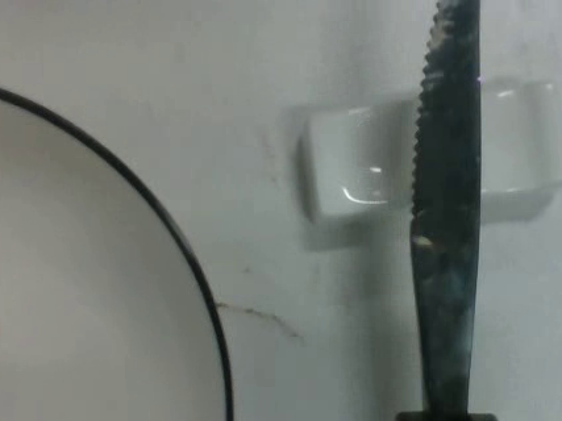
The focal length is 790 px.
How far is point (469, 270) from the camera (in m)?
0.18
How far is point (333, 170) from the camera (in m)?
0.22
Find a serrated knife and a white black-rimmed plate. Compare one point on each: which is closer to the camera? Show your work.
Serrated knife: at (446, 250), depth ≈ 17.8 cm
White black-rimmed plate: at (41, 355), depth ≈ 23.2 cm
Depths: 17.8 < 23.2
Closer to the camera: serrated knife
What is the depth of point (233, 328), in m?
0.24
